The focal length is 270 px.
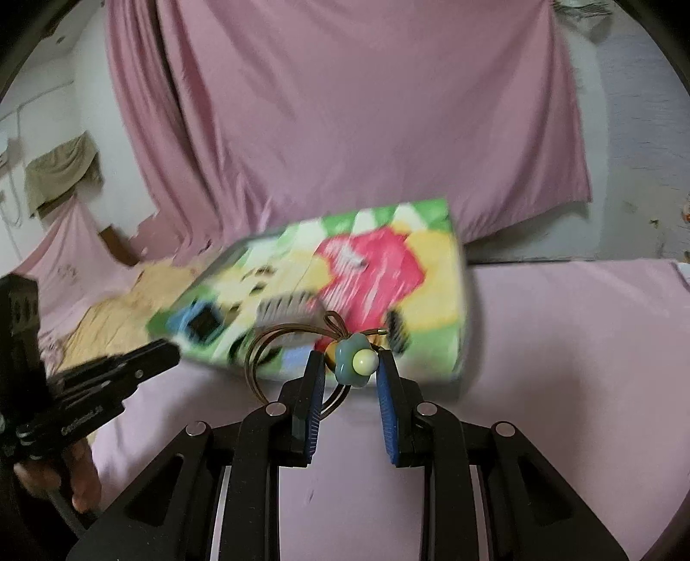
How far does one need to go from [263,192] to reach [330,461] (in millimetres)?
958

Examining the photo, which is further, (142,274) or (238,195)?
(142,274)

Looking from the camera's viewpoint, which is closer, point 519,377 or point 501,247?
point 519,377

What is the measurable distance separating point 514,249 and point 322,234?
105.5cm

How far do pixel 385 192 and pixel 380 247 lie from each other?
65.7cm

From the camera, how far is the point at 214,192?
3.345 feet

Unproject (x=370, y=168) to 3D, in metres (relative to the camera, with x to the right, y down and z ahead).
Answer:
(0.081, -0.430, 0.862)

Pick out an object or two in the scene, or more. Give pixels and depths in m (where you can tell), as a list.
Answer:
- brown hair tie [275, 358]
- blue flower charm [353, 361]: 0.118 m

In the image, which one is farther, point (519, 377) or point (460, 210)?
point (460, 210)

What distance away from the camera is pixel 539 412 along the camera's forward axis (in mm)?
126

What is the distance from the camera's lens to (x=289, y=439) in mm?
68

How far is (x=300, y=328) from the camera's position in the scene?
0.185 m

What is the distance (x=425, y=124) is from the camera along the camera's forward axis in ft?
2.420

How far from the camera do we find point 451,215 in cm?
30.2

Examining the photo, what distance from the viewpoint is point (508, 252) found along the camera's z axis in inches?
41.75

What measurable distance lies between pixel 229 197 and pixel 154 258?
1507 millimetres

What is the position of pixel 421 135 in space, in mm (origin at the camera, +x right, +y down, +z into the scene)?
(251, -526, 763)

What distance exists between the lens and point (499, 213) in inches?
31.94
